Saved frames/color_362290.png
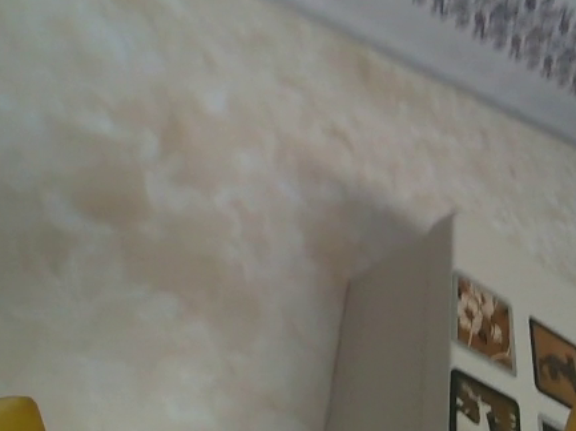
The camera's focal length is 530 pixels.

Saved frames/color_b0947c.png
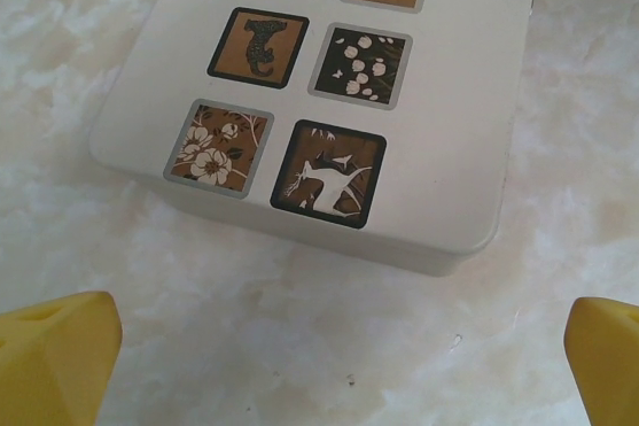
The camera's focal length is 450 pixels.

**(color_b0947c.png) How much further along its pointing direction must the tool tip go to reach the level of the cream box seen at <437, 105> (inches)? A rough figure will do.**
Approx. 4in.

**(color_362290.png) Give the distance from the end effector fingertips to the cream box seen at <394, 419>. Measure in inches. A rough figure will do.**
Approx. 5in.

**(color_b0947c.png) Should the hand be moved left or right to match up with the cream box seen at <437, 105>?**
Right.

